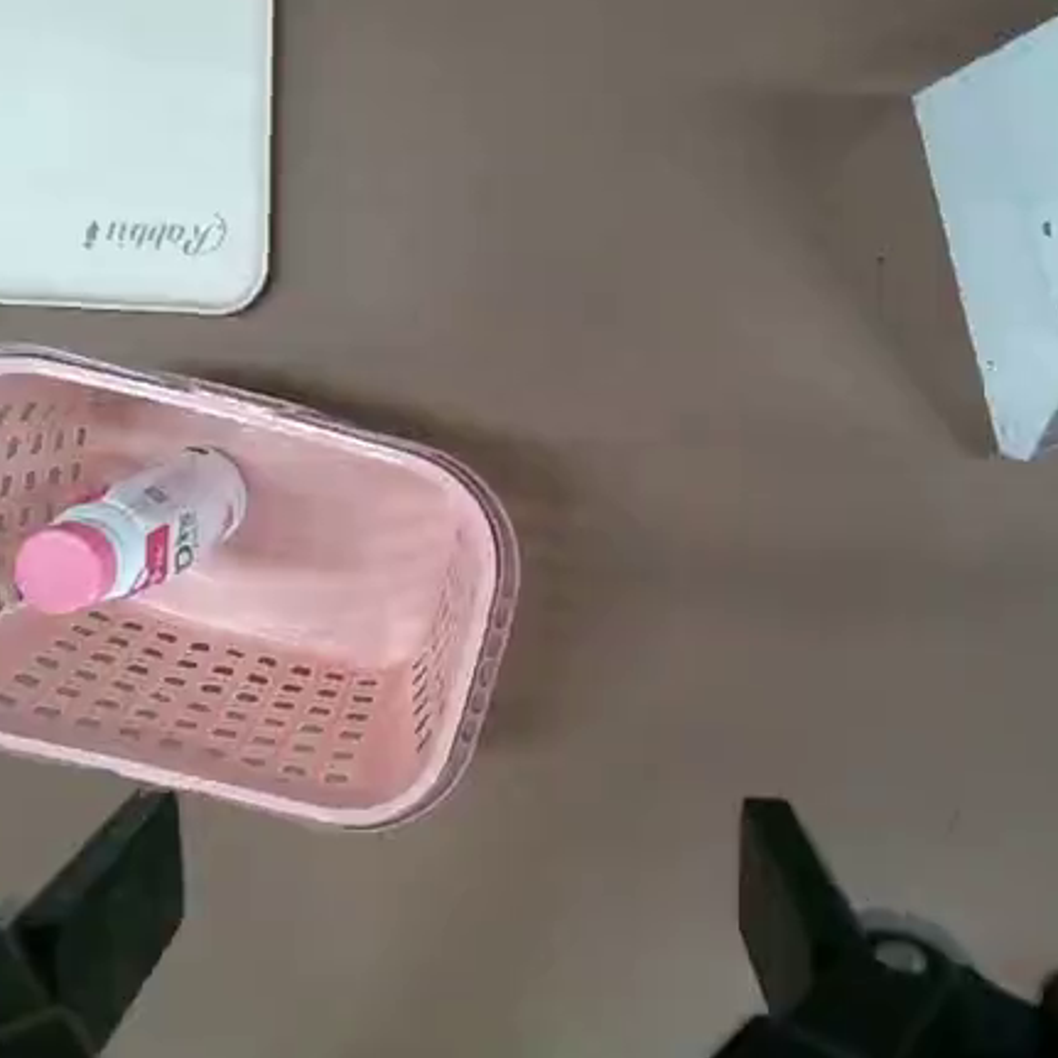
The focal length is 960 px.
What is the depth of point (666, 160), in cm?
58.8
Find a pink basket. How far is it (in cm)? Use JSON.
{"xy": [308, 678], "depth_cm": 60.1}
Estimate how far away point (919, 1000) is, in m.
0.089
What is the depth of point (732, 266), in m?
0.600
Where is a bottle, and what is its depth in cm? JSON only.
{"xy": [111, 548], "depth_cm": 42.4}
